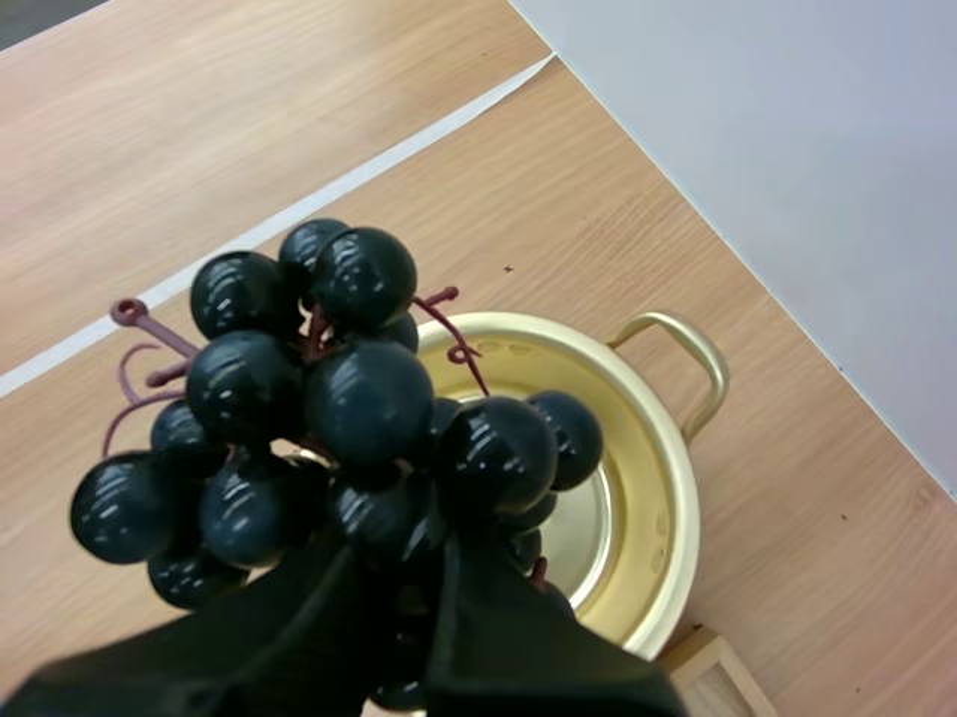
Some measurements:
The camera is 31.1 centimeters above the table.
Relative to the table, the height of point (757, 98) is 9.2 centimeters.
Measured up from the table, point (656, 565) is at 7.1 centimeters.
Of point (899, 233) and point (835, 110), point (899, 233) is lower.
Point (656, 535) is 7.1 centimeters above the table.
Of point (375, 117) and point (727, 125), point (375, 117) is lower.
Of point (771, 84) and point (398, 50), point (398, 50) is lower.
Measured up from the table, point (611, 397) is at 6.9 centimeters.
